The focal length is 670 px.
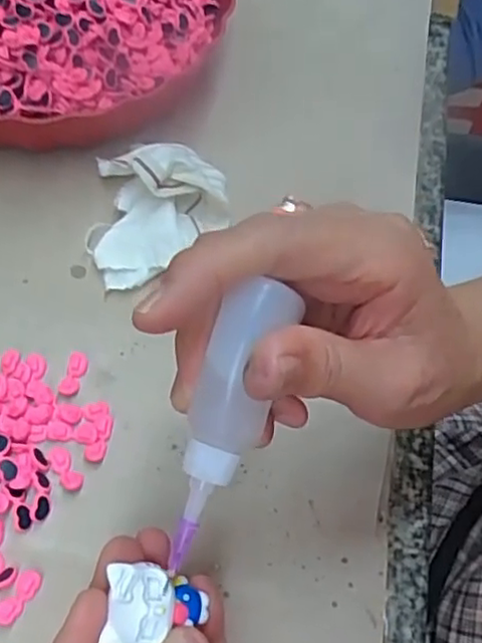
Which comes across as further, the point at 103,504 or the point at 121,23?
the point at 121,23

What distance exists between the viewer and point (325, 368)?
19.4 cm

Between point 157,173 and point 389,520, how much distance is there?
0.701 feet

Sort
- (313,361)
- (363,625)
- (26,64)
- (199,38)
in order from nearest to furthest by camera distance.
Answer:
1. (313,361)
2. (363,625)
3. (26,64)
4. (199,38)

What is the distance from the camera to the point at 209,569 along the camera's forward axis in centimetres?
27.9

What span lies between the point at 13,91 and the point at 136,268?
127 mm

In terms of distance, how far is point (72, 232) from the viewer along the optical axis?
385 millimetres

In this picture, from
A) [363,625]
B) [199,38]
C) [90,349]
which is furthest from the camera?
[199,38]

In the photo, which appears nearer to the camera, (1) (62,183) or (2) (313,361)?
(2) (313,361)

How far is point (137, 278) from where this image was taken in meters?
0.36

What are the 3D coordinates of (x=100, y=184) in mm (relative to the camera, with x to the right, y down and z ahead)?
(-83, -81, 398)

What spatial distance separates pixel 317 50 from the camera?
1.647ft

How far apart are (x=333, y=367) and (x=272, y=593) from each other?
5.20 inches

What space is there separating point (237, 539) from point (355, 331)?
126mm

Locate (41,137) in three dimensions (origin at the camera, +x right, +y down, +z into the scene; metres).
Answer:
(-0.115, -0.105, 0.385)

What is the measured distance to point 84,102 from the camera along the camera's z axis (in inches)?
15.41

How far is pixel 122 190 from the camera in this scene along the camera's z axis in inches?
15.30

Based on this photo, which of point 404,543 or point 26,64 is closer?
point 404,543

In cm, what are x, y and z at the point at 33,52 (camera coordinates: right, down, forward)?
(-11.7, -15.1, 38.2)

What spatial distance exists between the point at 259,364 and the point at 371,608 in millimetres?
157

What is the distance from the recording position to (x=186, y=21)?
1.411 ft

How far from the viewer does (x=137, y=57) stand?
0.41 metres
